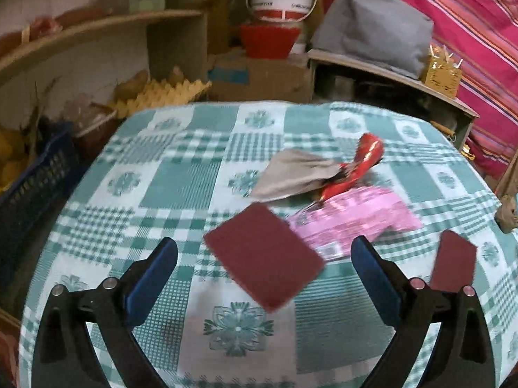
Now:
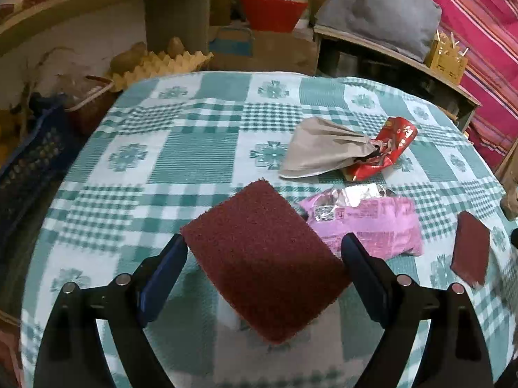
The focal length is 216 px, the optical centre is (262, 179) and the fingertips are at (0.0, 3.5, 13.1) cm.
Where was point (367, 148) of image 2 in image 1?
[332, 171]
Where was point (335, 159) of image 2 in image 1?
[300, 183]
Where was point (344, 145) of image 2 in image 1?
[311, 169]
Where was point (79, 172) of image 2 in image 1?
[82, 194]
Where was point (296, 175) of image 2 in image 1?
[266, 200]
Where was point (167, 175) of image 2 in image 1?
[155, 200]
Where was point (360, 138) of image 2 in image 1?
[326, 162]
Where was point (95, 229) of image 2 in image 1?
[93, 244]
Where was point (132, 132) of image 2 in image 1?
[129, 160]
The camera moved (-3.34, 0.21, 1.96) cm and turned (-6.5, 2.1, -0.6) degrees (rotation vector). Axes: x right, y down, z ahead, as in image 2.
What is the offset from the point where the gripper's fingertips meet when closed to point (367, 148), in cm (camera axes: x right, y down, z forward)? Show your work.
In image 1: (332, 171)
Lens distortion: too large to triangulate
Depth by eye ~ 17.1 cm
Right of the camera ~ 9.2 cm
Down from the camera ~ -2.7 cm
Offset = (right, down, depth) - fingertips = (9.2, -2.7, 17.1) - (0.0, 3.5, 13.1) = (9.2, -6.2, 4.0) cm
Would closing now pinch that exact spot? no
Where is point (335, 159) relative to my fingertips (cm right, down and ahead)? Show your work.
In image 1: (300, 183)
Lens distortion: small
Without the rotation = (300, 183) rotated by (6.5, -2.1, 0.6) degrees = (292, 159)
Shift in x = 292 - 335 = -43 px
Pixels from centre = 292 - 262 = 30 px
Depth = (focal length * move right - pixels from centre * move ahead) / shift = (216 * (-3.34) - 30 * 1.96) / (-43) = (-721.44 - 58.8) / (-43) = -780.24 / (-43) = 18.1 cm
Right of the camera ~ 6.3 cm
Down from the camera ~ -1.7 cm
Offset = (right, down, depth) - fingertips = (6.3, -1.7, 18.1) - (0.0, 3.5, 13.1) = (6.3, -5.2, 5.0) cm
Would closing now pinch that exact spot? no
